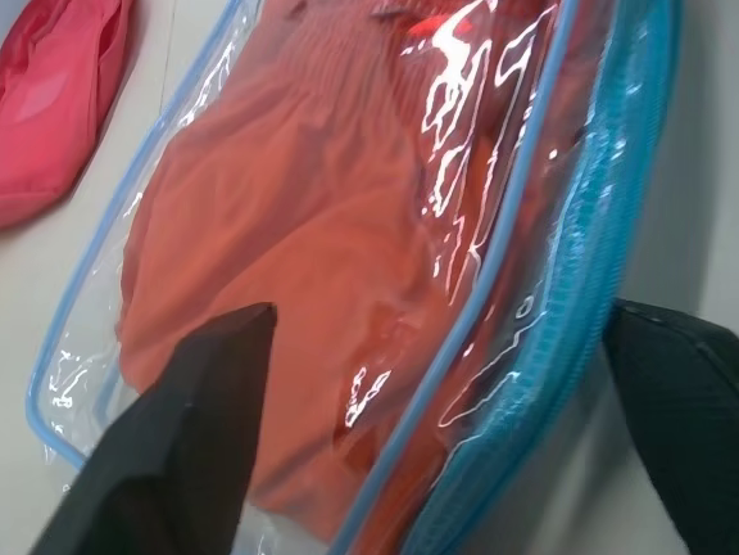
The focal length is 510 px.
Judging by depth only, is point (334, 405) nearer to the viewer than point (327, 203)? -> Yes
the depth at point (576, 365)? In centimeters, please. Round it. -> 9 centimeters
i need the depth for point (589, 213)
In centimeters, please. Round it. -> 9 centimeters
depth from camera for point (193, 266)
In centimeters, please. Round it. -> 17 centimeters
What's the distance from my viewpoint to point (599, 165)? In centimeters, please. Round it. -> 9 centimeters
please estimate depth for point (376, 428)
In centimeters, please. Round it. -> 10 centimeters
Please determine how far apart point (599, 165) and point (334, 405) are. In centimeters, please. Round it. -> 7 centimeters
